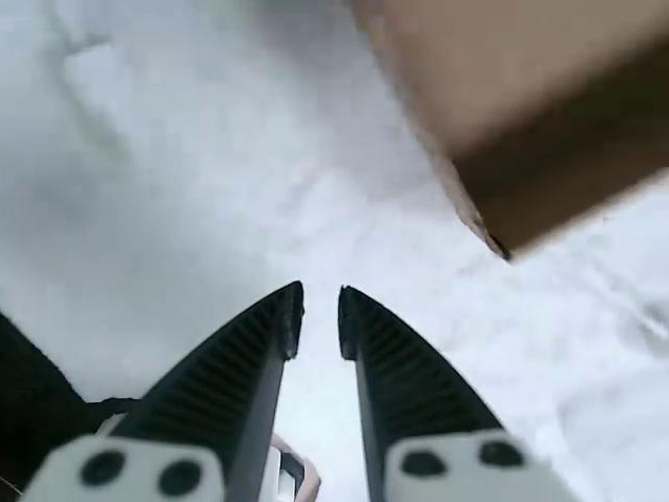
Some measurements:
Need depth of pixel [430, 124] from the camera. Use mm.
Roughly 199 mm from the viewpoint.
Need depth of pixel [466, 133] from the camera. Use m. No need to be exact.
About 0.20 m from the camera.
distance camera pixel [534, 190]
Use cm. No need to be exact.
It's 19 cm away.
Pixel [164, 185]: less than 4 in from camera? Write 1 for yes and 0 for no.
0
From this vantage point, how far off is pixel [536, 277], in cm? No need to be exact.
Looks like 22 cm.
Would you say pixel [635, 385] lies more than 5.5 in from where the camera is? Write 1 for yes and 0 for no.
1
